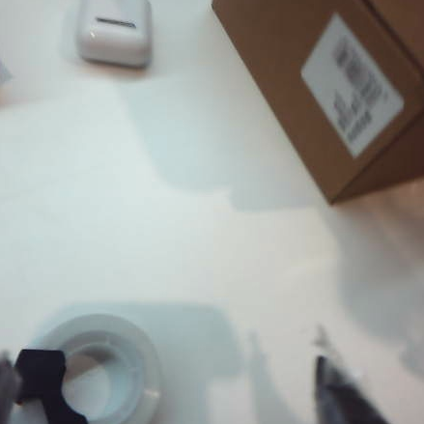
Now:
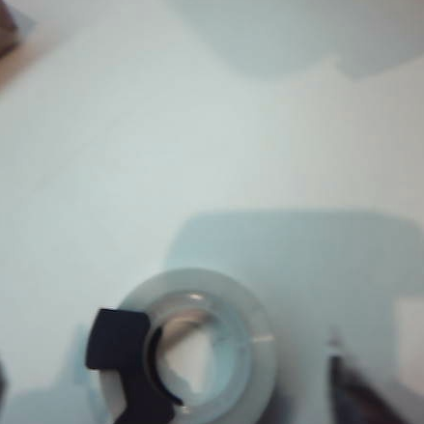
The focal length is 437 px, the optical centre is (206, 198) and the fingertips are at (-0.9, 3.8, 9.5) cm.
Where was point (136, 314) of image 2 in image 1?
[54, 352]
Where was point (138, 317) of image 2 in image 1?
[56, 354]
